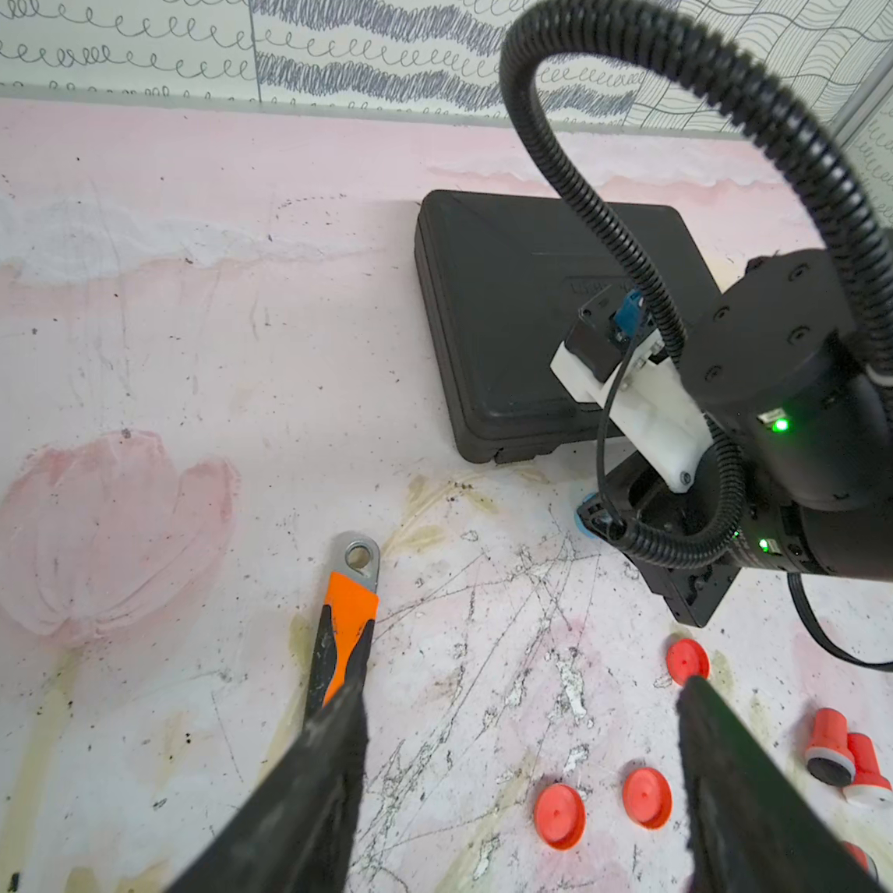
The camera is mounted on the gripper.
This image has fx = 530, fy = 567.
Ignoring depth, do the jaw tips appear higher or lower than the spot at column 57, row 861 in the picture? higher
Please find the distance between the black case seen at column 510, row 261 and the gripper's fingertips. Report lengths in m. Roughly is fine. 0.31
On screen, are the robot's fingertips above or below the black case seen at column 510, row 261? below
